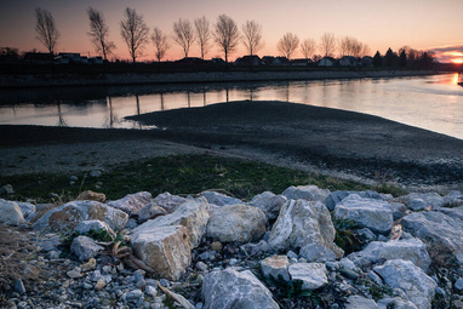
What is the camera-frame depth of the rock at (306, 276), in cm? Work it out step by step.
Opposite edges: (289, 276), (327, 276)
Physical size parallel to the image plane ≈ 35.1 cm
Size in pixels = 327 − 289 = 38 px
Focal length ≈ 310 px
Distance from the camera = focal length × physical size / size in pixels = 310 × 35.1 / 38 = 286.3 cm
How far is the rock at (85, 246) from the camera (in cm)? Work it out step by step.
Opposite edges: (75, 237), (94, 257)
Physical size parallel to the image plane ≈ 26.9 cm
Size in pixels = √((94 − 75)² + (257 − 237)²) = 28 px
Distance from the camera = focal length × physical size / size in pixels = 310 × 26.9 / 28 = 297.8 cm
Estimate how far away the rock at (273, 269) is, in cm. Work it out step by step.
Opposite edges: (259, 263), (289, 263)
Physical size parallel to the image plane ≈ 27.7 cm
Size in pixels = 289 − 259 = 30 px
Distance from the camera = focal length × physical size / size in pixels = 310 × 27.7 / 30 = 286.2 cm
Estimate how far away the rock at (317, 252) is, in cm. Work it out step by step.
Opposite edges: (298, 253), (335, 255)
Physical size parallel to the image plane ≈ 39.6 cm
Size in pixels = √((335 − 298)² + (255 − 253)²) = 37 px
Distance from the camera = focal length × physical size / size in pixels = 310 × 39.6 / 37 = 331.8 cm
